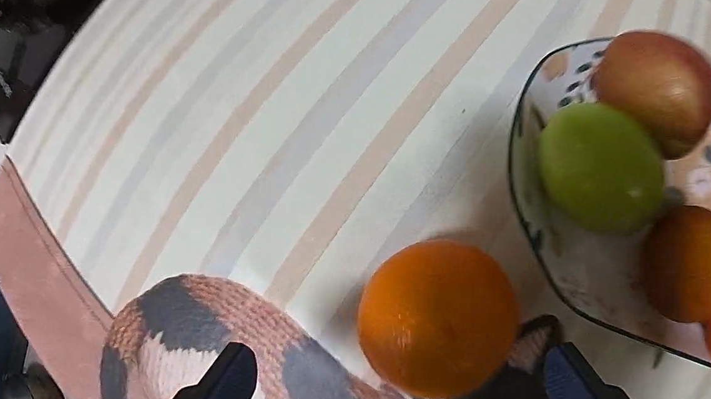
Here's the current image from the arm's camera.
- Distance of the striped tablecloth seen at 333,19 relative to the red apple seen at 654,90?
- Straight line: 0.178 m.
- Based on this photo, what's the distance between the patterned bowl seen at 524,164 and the loose orange seen at 437,318?
- I get 0.079 m.
- Who's farther from the camera here, the green apple seen at 603,166 or the striped tablecloth seen at 333,19?
- Farther: the striped tablecloth
- From the camera's point of view, which is nearer: the loose orange seen at 437,318 or the patterned bowl seen at 524,164?
- The loose orange.
- Grasp planning: width of the loose orange seen at 437,318?
- Roughly 0.062 m.
